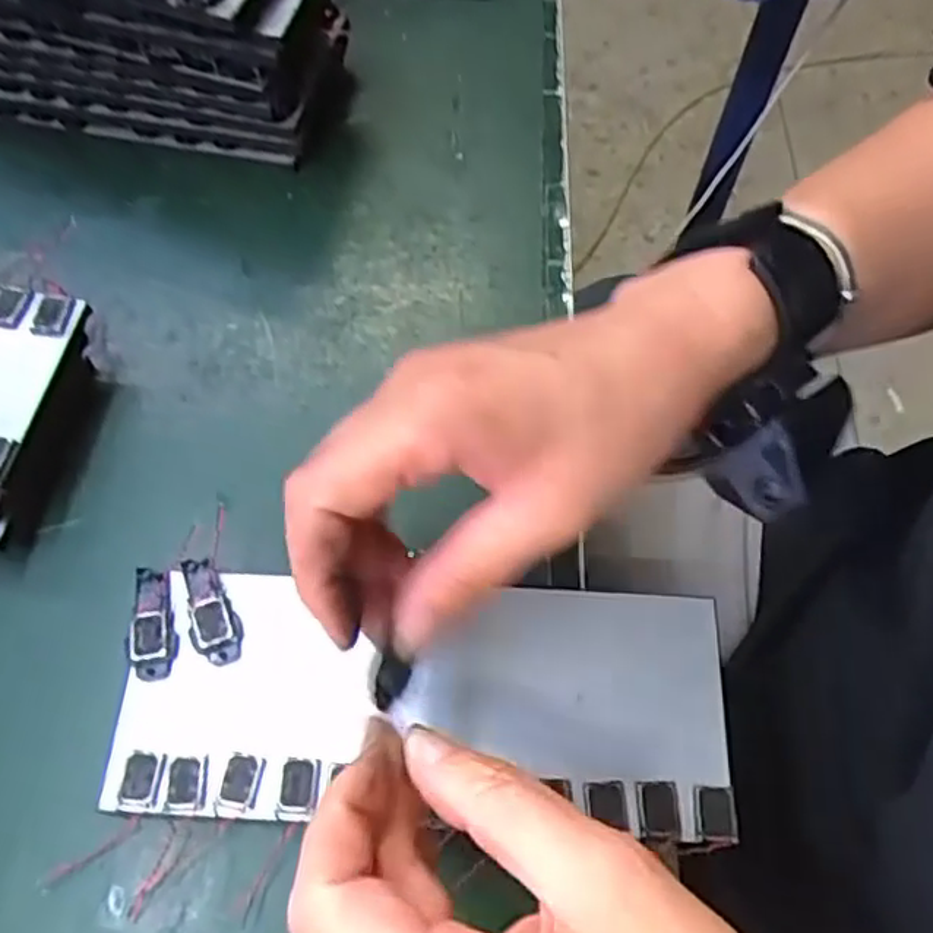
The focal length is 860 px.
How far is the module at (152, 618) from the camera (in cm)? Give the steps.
Opposite edges: (150, 568), (150, 682)
Real size ~ 3.9 cm
Apparent size = 682 - 568 = 114 px
Distance = focal length * real size / apparent size = 860 * 3.9 / 114 = 29.4 cm
